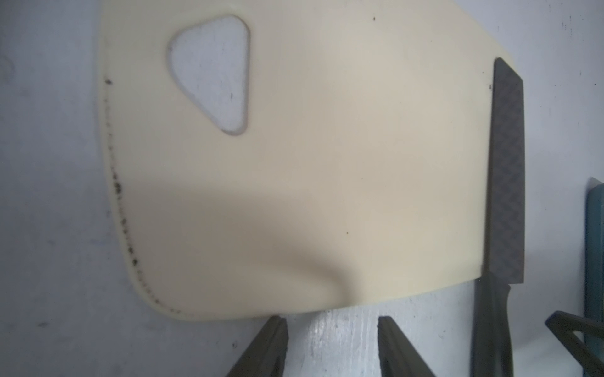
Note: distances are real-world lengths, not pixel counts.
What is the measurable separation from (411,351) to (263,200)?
0.246 feet

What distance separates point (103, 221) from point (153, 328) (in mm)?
41

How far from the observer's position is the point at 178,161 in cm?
8.4

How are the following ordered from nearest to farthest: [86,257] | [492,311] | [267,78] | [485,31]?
[86,257], [267,78], [492,311], [485,31]

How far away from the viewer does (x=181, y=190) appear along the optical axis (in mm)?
84

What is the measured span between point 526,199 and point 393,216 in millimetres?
201

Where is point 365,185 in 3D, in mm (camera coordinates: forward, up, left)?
(122, 3, -33)

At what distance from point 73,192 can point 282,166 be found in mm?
75

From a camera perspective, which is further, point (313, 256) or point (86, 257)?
point (313, 256)

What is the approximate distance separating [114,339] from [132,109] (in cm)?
7.7

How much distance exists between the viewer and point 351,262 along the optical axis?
4.64 inches

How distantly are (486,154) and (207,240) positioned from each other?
0.740 feet

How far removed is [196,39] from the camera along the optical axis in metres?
0.088

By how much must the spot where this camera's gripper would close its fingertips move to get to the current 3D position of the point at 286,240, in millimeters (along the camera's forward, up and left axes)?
(7, 28, 10)

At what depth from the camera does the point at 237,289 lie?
0.301ft

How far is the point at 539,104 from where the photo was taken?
0.815 ft

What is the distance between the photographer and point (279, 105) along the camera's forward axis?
102 mm

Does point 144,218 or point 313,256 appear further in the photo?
point 313,256

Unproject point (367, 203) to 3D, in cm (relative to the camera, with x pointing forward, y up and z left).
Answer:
(12.2, -0.7, -3.5)

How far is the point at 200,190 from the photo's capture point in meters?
0.087

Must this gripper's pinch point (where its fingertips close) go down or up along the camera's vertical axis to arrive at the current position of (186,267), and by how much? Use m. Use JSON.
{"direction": "up", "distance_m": 0.022}

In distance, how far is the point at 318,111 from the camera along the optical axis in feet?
0.362

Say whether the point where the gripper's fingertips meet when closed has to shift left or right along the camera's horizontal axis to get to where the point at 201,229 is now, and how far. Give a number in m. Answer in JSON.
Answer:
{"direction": "left", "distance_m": 0.043}

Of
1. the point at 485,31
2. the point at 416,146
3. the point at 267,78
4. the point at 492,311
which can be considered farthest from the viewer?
the point at 485,31

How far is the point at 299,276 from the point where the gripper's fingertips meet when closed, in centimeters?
1.5

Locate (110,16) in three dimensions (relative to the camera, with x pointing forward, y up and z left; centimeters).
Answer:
(7.6, 5.9, 7.1)

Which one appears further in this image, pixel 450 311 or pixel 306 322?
pixel 450 311
